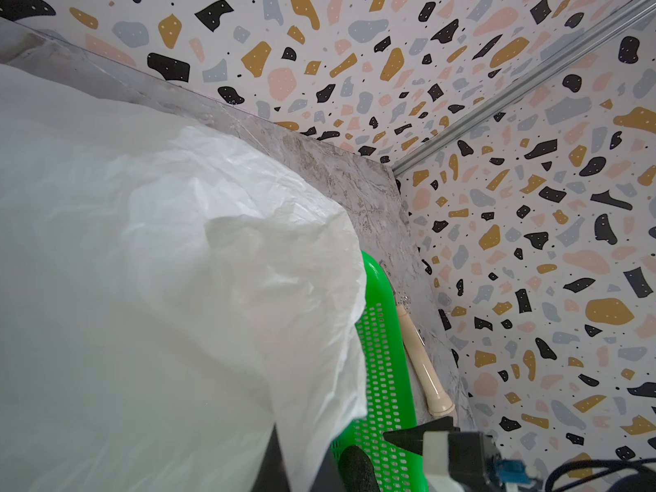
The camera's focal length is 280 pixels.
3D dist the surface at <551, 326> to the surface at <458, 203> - 0.346 metres
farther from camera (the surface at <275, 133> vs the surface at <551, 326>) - the surface at <551, 326>
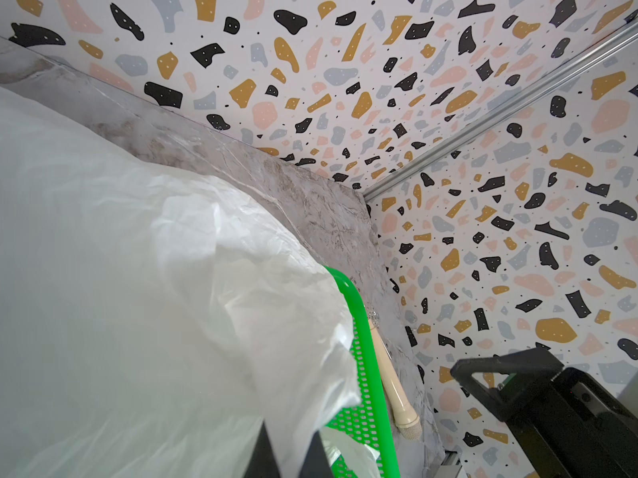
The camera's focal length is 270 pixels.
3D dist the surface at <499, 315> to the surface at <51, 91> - 0.955 metres
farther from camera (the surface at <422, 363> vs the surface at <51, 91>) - the surface at <422, 363>
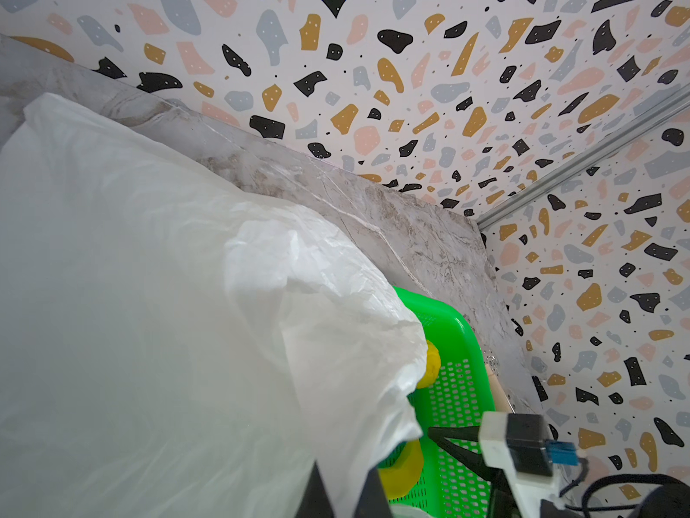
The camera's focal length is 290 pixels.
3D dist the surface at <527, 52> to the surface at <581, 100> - 0.194 metres
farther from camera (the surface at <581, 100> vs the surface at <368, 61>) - the surface at <581, 100>
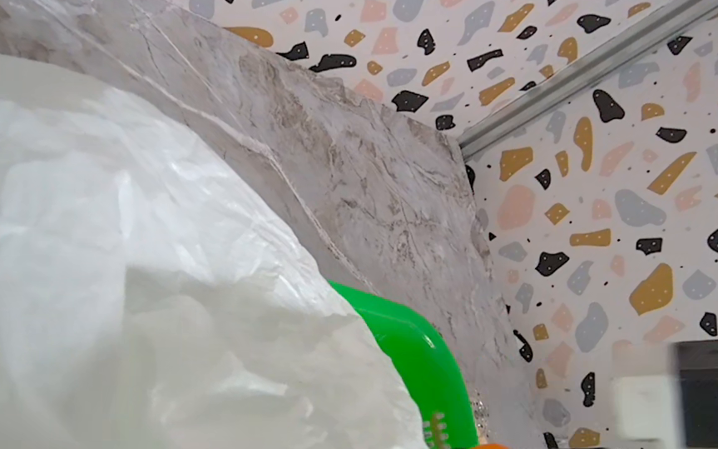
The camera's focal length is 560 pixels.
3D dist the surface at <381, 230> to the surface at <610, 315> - 0.372 metres
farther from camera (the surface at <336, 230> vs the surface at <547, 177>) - the surface at <547, 177>
